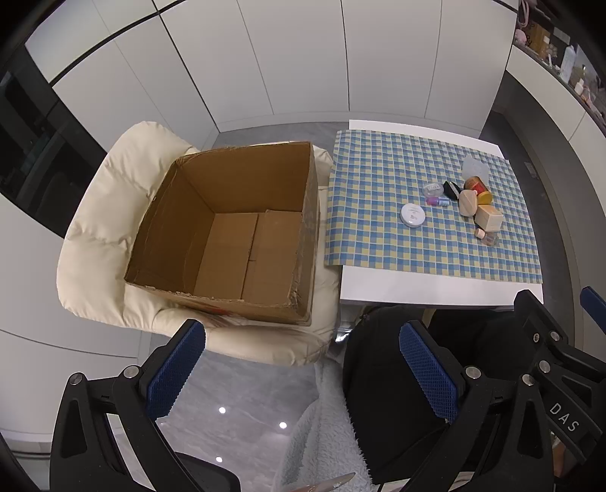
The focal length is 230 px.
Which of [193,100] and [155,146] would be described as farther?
[193,100]

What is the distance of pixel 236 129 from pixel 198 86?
1.403 feet

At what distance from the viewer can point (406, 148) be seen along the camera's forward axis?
543mm

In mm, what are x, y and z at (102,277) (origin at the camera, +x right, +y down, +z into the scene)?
(-398, 41, 339)

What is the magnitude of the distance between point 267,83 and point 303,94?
21.2 centimetres

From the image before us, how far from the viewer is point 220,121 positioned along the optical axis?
4.252 ft

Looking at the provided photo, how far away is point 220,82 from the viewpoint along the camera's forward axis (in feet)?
3.29

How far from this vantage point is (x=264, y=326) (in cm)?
45.4

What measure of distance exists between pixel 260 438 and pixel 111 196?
952 millimetres

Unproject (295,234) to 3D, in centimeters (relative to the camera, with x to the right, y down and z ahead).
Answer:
(-1.6, -5.1, 53.2)

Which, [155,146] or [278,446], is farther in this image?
[278,446]

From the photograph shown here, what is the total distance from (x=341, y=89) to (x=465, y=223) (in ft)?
3.37

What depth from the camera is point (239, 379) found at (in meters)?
0.81

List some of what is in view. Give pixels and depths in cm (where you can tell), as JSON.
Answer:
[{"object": "beige cube box", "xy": [488, 217], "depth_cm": 37.9}, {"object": "white round compact", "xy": [412, 214], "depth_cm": 45.4}, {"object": "cream padded chair", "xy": [99, 211]}]

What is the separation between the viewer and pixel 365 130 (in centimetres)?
58.6

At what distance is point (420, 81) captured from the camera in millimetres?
849

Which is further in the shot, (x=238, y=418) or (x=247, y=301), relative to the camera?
(x=238, y=418)

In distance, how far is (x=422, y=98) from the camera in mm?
950
